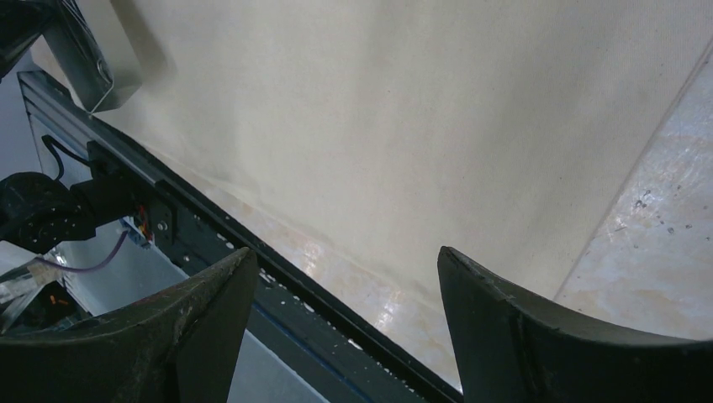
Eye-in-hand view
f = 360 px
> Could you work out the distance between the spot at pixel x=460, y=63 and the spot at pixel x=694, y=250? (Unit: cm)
16.4
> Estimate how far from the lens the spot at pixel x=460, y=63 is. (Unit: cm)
21.9
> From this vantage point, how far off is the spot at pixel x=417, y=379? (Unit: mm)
354
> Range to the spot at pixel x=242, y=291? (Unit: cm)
13.0
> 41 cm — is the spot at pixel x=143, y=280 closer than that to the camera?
no
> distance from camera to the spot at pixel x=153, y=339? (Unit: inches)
2.8
